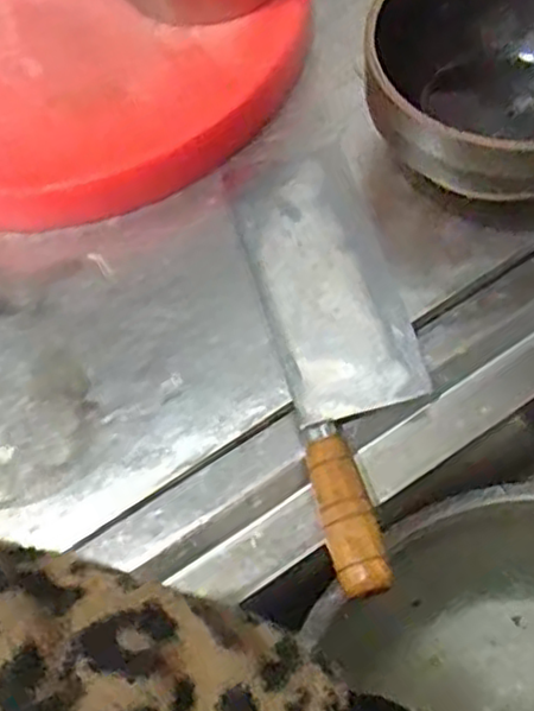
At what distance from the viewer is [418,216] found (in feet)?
1.831

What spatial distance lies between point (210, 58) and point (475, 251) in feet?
0.742

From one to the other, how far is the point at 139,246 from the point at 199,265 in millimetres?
47

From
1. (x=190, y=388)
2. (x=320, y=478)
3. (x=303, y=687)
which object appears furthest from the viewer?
(x=190, y=388)

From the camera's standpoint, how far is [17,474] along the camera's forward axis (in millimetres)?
493

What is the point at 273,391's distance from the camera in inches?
19.98

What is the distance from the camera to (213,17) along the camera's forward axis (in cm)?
59.1

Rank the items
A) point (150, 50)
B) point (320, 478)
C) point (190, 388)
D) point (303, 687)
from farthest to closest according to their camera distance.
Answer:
point (150, 50) > point (190, 388) > point (320, 478) > point (303, 687)

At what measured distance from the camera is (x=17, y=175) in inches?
21.41

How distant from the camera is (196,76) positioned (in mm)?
570

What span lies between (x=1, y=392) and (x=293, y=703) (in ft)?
1.054

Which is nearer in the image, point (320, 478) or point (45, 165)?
point (320, 478)

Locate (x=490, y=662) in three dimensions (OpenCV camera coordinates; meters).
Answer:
(0.171, 0.235, 0.609)

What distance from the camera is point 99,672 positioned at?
22.6 centimetres

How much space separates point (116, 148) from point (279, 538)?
0.274 meters

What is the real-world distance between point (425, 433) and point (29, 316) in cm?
26.8

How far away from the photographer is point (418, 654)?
0.594 meters

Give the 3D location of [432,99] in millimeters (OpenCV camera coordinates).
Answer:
(115, -178, 569)

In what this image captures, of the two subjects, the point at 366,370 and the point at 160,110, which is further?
the point at 160,110

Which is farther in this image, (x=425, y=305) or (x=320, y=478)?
(x=425, y=305)

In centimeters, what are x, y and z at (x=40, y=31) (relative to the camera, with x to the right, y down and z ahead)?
(-16.0, -23.0, 60.2)

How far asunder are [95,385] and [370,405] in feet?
0.565

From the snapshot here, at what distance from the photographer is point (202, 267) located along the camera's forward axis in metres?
0.553
